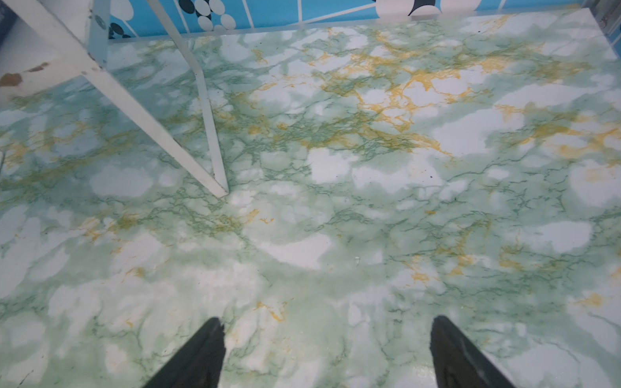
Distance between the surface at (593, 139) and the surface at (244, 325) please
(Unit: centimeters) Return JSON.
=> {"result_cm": 35.3}
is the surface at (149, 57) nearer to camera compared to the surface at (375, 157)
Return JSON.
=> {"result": false}
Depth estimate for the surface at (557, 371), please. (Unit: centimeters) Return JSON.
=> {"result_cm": 17.3}
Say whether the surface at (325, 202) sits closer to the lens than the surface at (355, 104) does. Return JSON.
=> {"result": true}
